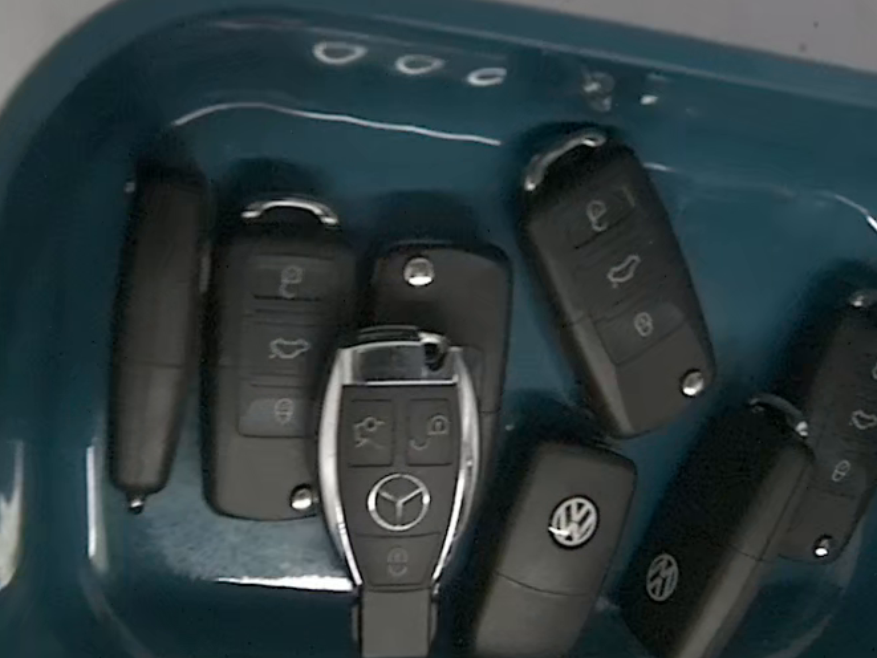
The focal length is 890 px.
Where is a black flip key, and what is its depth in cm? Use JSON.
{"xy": [547, 563], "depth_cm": 21.9}
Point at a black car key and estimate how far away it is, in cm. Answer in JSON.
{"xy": [600, 236], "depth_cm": 19.6}
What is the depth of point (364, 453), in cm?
19.1
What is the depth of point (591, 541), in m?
0.219
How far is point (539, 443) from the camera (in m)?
0.213
